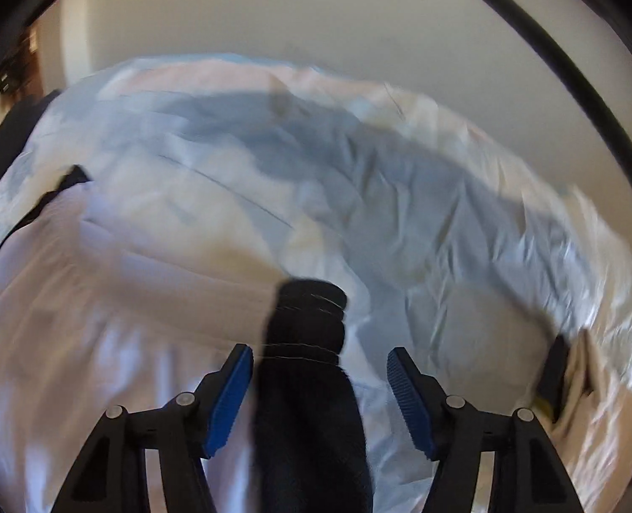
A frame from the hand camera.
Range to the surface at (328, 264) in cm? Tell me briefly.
Looks like 16.4 centimetres.
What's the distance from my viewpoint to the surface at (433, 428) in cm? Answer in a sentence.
I'd say 6.1 centimetres.
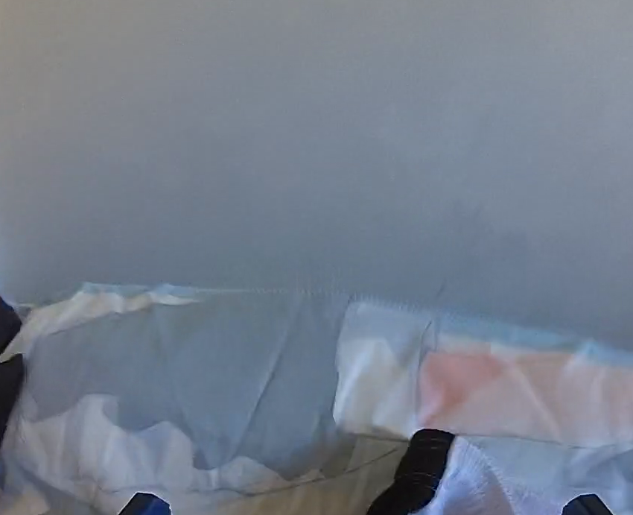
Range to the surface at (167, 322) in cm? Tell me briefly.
Looks like 31.0 centimetres.
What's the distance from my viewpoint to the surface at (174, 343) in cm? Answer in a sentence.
I'd say 29.5 centimetres.
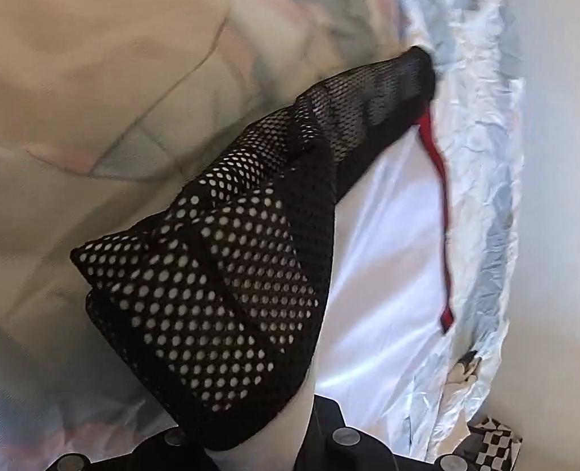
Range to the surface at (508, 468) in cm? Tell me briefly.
Looks like 114.8 centimetres.
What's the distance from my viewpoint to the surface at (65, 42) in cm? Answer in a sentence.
I'd say 7.7 centimetres.
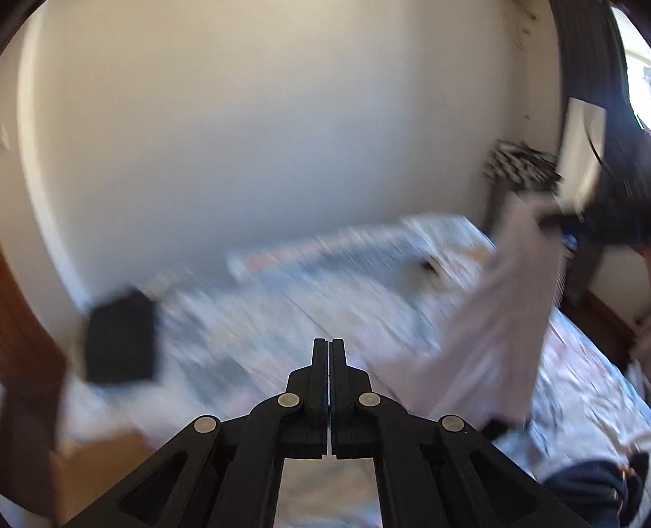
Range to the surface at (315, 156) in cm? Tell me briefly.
Looks like 103.7 centimetres.
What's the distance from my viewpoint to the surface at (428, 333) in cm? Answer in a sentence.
I'd say 63.1 centimetres.
